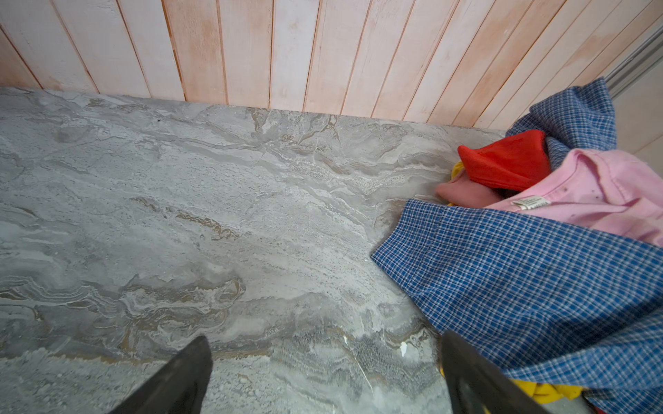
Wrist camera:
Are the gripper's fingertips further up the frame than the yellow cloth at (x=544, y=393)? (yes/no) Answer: yes
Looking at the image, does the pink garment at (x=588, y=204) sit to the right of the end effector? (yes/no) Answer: yes
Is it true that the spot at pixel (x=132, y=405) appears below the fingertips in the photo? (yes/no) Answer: yes
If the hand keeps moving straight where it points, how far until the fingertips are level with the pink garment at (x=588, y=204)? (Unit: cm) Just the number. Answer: 14.9
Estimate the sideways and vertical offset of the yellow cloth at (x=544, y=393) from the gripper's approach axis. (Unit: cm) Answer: right 21.3, down 15.8
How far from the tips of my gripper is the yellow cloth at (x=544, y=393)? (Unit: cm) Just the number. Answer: 27.3
